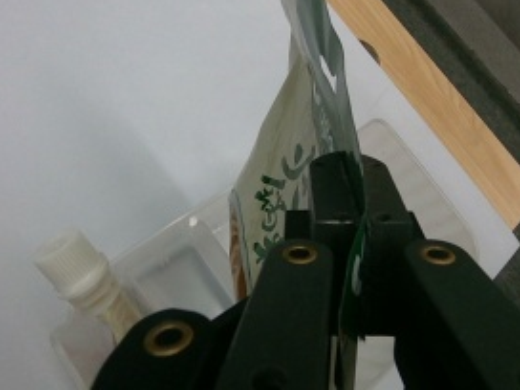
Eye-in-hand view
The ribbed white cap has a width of 2.2 cm.
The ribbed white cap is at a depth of 13.7 cm.
